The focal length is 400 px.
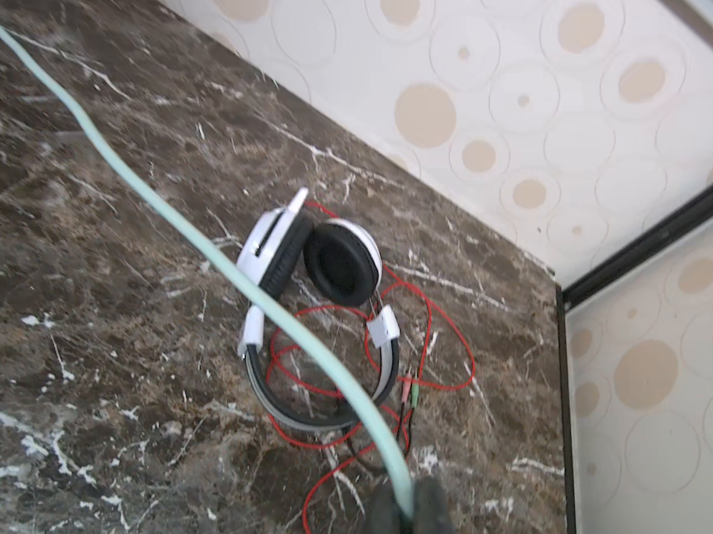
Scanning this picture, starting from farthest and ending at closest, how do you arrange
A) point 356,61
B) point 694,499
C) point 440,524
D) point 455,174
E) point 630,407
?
point 455,174
point 356,61
point 630,407
point 694,499
point 440,524

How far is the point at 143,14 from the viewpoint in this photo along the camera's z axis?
25.58 inches

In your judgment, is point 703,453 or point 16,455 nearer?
point 16,455

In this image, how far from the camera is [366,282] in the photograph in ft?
1.48

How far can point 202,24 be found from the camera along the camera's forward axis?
0.69 metres

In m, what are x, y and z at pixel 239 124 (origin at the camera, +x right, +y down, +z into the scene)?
(-0.162, -0.192, 0.610)

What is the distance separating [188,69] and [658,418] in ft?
2.65

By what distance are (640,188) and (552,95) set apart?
0.21 metres

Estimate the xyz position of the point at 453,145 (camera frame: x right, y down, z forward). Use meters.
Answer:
(0.170, -0.195, 0.677)

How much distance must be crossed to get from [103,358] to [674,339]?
0.70m

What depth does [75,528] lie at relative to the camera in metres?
0.32

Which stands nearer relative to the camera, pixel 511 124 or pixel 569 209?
pixel 511 124

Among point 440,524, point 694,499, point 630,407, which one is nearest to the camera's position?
point 440,524

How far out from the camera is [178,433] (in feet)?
1.23

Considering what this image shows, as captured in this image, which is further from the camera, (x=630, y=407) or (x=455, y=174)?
(x=455, y=174)

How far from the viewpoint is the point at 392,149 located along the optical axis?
2.353ft

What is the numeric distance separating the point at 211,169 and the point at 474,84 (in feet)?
1.30

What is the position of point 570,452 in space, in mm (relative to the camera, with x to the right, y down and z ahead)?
(334, 271, 584)

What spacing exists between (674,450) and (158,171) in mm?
712

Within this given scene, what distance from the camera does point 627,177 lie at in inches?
23.67

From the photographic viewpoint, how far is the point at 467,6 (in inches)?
21.36

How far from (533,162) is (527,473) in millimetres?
447

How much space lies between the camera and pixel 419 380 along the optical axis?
497 millimetres
